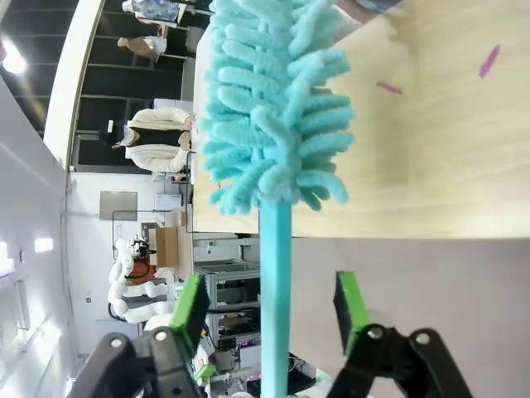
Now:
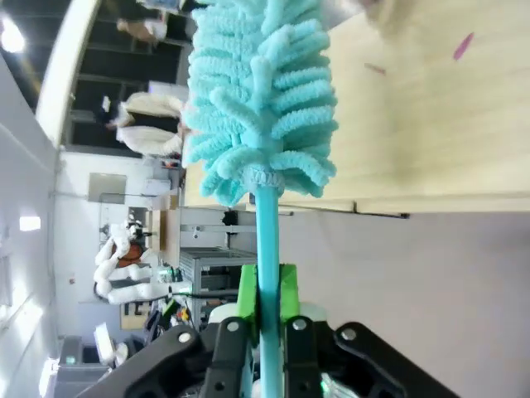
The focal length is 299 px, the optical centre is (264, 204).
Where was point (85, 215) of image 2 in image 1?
[98, 233]
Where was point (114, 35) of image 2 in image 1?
[115, 51]
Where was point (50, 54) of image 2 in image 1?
[52, 75]
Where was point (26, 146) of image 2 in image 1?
[35, 168]
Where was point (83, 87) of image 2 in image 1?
[86, 105]
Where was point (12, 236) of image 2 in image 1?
[25, 259]
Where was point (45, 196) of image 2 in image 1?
[58, 217]
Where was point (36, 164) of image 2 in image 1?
[45, 186]
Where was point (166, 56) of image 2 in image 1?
[168, 71]
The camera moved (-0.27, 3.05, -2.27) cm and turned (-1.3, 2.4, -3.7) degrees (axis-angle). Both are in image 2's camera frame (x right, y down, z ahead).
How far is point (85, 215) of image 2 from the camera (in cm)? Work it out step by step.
Same point in image 1: (98, 233)
Lens distortion: too large to triangulate
Estimated depth: about 514.7 cm
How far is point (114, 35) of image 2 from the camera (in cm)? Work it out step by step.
Same point in image 1: (115, 51)
Lens distortion: too large to triangulate
Estimated depth: about 487.5 cm
